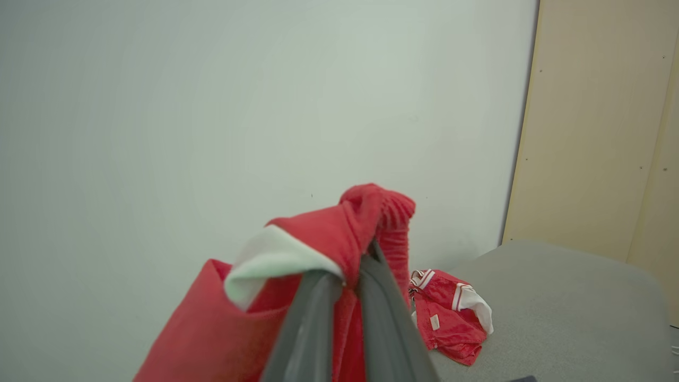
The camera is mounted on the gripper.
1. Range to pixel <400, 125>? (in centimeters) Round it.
Its depth is about 90 cm.
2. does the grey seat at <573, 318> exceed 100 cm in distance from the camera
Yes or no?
no
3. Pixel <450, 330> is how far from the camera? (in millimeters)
About 514 mm.
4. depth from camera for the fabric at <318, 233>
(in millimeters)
It's about 86 mm away.
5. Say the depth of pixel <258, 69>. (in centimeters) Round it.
Its depth is about 58 cm.
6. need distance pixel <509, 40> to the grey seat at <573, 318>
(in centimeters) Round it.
My estimate is 132 cm.
